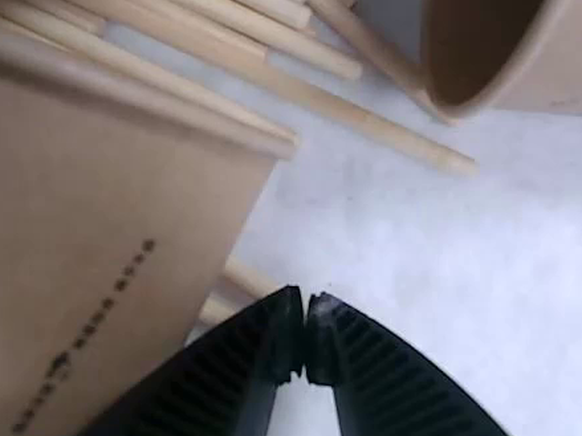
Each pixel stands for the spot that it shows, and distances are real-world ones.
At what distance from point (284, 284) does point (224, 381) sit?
0.114 feet

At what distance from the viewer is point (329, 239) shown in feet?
0.445

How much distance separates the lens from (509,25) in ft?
0.436

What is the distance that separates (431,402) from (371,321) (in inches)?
1.05

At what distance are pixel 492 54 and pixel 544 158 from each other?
2.8cm

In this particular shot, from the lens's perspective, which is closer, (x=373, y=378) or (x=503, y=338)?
(x=373, y=378)

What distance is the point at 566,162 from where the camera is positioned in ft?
0.452

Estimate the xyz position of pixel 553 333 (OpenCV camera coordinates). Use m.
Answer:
(0.060, 0.027, 0.133)

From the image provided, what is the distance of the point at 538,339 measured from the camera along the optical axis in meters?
0.133

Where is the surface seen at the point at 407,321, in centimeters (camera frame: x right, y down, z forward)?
(2.6, 2.4, 13.4)

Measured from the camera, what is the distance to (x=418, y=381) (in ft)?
0.329

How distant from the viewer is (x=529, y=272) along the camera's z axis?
0.441 feet

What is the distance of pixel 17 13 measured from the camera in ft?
0.465

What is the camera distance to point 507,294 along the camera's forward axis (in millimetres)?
134

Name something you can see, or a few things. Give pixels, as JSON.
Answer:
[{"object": "cup", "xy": [53, 261]}]

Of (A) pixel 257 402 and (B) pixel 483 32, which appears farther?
(B) pixel 483 32

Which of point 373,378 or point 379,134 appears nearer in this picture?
point 373,378

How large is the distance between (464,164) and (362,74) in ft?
0.105
